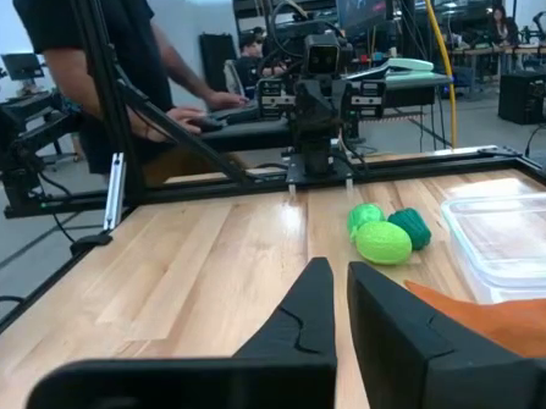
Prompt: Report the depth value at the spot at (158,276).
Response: Approximately 51.4 centimetres

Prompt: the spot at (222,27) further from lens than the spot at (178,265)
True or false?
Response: True

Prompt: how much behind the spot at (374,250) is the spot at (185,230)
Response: Approximately 20.1 centimetres

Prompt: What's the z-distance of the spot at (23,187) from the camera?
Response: Approximately 82.9 centimetres

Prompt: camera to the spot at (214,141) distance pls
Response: Approximately 112.7 centimetres

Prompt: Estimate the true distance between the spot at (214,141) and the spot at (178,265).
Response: Approximately 64.7 centimetres

